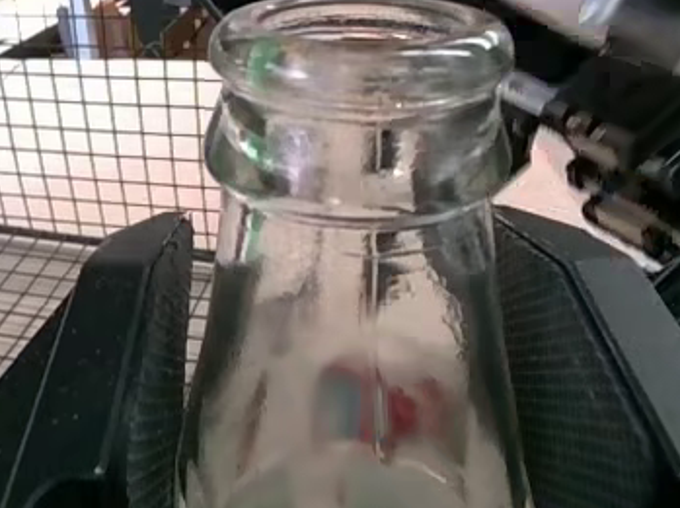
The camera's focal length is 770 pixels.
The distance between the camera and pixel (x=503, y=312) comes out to 94 mm.
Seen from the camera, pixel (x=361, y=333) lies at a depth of 83 mm.
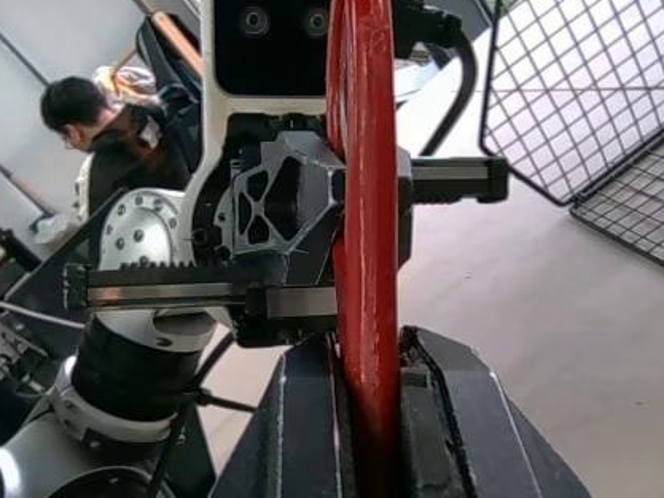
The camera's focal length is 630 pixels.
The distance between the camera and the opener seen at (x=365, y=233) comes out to 75 mm.
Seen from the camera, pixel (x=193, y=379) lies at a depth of 304 mm.
